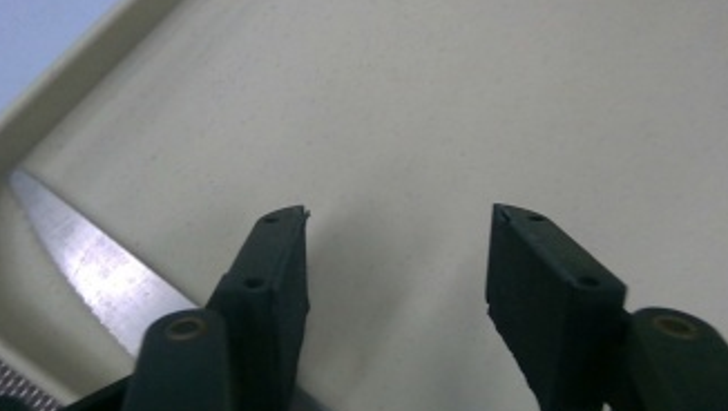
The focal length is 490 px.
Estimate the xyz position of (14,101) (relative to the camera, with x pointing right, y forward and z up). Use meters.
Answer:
(-0.086, 0.116, 0.025)

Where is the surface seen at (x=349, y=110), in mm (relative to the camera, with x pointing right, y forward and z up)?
(-4, 141, 28)

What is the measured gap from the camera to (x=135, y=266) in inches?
4.73

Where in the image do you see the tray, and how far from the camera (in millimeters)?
(577, 85), 161 millimeters

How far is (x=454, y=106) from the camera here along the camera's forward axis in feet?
0.489

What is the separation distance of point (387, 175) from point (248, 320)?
78 millimetres

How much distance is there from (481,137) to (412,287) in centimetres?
5.1

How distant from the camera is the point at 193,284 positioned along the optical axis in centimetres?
12.3

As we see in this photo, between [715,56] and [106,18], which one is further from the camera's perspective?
[715,56]

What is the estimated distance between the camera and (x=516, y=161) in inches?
5.91

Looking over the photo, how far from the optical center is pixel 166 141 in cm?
12.8

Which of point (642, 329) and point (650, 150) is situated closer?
point (642, 329)

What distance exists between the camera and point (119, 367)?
11.4 cm

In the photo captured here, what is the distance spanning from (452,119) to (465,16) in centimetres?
3.6

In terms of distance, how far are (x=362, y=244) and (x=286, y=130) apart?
0.038 metres

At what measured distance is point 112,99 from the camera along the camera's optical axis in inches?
4.99

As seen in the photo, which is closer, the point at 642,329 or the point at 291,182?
the point at 642,329

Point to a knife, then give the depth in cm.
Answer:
[92, 266], 11.8 cm

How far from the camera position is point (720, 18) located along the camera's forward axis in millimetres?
181
